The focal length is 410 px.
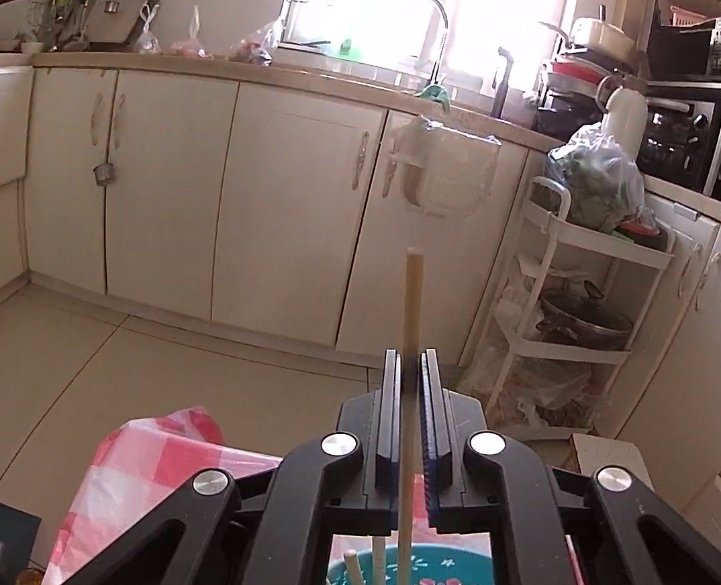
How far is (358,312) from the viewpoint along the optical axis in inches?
48.82

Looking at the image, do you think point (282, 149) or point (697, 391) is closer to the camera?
point (697, 391)

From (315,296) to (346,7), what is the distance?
1152 mm

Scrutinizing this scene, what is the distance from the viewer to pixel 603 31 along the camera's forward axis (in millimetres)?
1086

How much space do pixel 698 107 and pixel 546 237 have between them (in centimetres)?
79.3

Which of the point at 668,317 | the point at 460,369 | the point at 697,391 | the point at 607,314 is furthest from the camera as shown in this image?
the point at 460,369

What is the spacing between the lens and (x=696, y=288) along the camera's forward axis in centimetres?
80.3

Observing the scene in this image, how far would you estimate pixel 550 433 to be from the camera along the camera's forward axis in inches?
41.69

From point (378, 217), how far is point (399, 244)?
0.098 meters

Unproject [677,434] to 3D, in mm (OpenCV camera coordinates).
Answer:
(793, 391, 785)

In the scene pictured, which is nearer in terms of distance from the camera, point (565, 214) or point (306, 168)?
point (565, 214)

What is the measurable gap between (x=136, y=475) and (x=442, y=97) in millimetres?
1090

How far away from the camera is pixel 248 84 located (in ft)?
3.223

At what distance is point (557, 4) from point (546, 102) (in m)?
0.501

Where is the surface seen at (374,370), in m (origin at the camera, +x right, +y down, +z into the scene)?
(0.044, 0.253, 1.321)

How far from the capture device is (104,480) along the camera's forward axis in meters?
0.318

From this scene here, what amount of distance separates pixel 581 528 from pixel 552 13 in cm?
194.8

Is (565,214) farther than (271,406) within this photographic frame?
No

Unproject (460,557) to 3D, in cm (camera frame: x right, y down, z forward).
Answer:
(4.7, 13.8, 17.8)

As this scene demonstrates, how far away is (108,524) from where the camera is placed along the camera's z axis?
279 mm

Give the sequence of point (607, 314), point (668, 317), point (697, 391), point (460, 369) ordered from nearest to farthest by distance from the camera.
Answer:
1. point (697, 391)
2. point (668, 317)
3. point (607, 314)
4. point (460, 369)

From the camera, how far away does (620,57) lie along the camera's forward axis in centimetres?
110.6

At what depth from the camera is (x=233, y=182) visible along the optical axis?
1091 millimetres
